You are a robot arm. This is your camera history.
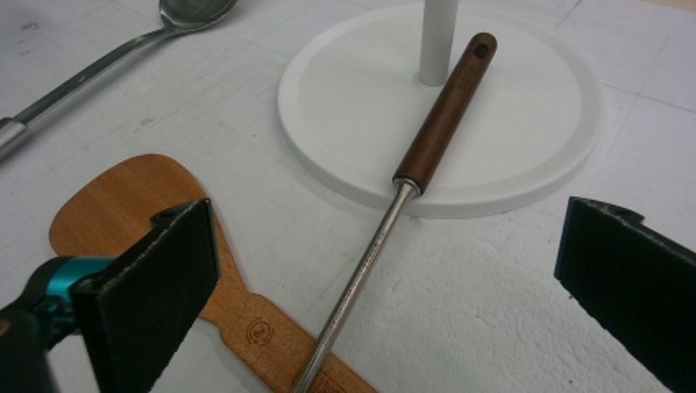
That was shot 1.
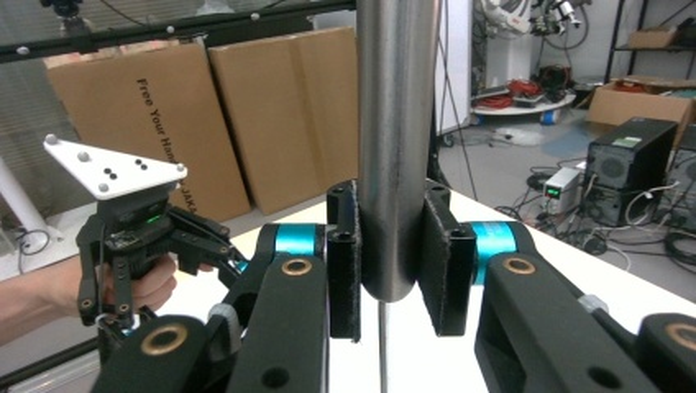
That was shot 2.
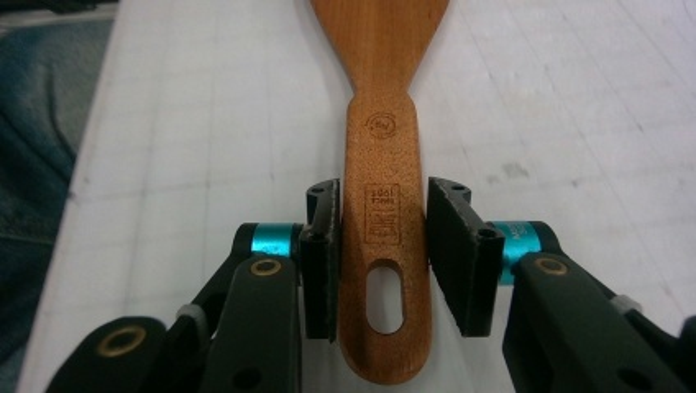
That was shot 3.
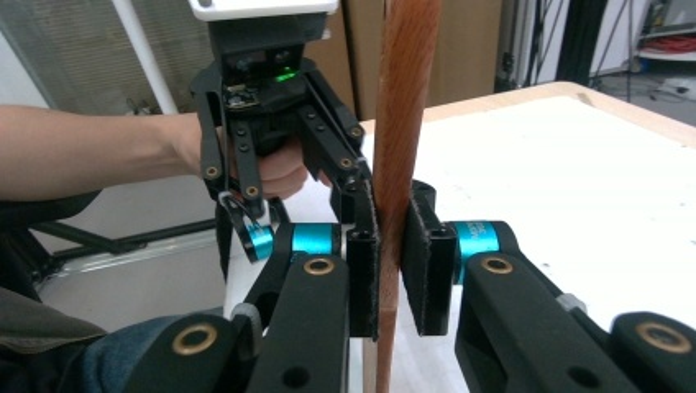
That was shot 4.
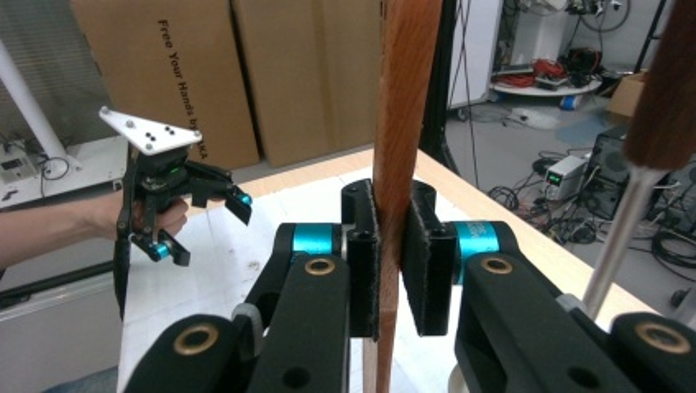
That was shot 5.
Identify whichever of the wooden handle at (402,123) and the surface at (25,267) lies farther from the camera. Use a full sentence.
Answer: In terms of distance to the camera, between the wooden handle at (402,123) and the surface at (25,267) the larger belongs to the surface at (25,267).
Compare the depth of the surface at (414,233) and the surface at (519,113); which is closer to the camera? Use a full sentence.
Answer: Comparing how far the surface at (414,233) and the surface at (519,113) are from the camera, the nearer is the surface at (414,233).
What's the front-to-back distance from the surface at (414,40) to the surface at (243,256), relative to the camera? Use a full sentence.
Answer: Measured from the camera, the surface at (243,256) sits behind the surface at (414,40) by 460 millimetres.
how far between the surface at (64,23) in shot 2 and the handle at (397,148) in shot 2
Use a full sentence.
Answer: The 3D distance between the surface at (64,23) in shot 2 and the handle at (397,148) in shot 2 comes to 1156 millimetres.
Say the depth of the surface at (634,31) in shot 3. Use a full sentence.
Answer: The surface at (634,31) in shot 3 has a depth from the camera of 165 millimetres.
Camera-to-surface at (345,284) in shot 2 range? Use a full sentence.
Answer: Looking through the camera, the surface at (345,284) in shot 2 is about 75 millimetres away.
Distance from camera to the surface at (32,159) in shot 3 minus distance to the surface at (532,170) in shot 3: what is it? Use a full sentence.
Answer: The surface at (32,159) in shot 3 sits deeper in the scene than the surface at (532,170) in shot 3, by 91 millimetres.
